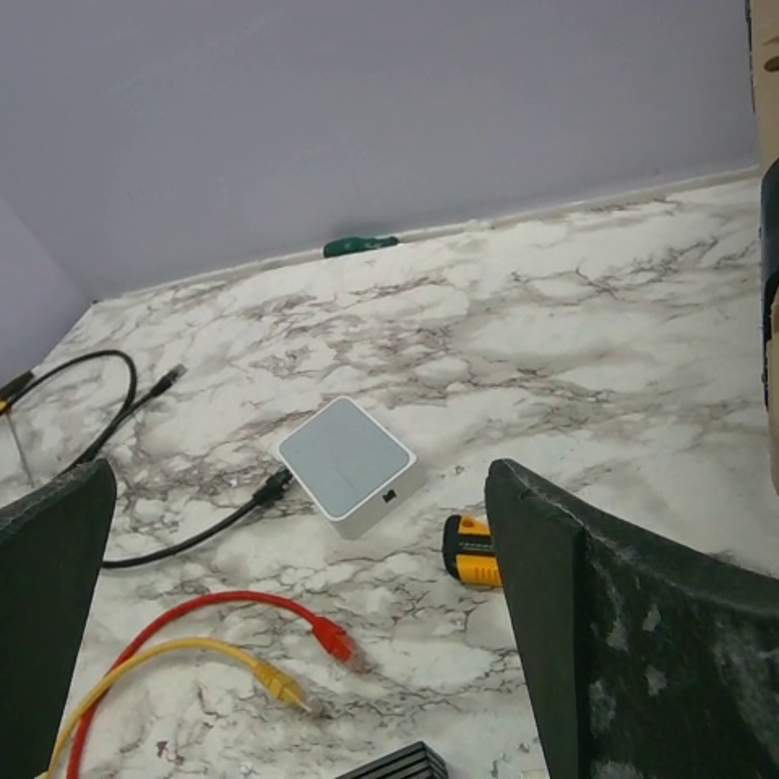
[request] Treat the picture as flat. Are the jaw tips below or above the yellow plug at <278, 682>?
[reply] The jaw tips appear above the yellow plug at <278, 682> in the picture.
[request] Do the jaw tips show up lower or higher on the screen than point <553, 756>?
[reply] The jaw tips are higher in the picture.
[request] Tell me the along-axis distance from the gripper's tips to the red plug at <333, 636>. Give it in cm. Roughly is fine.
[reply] That'd be 4 cm.
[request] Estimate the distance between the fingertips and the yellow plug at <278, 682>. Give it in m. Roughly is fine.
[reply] 0.24 m away.
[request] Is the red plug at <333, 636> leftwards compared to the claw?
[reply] no
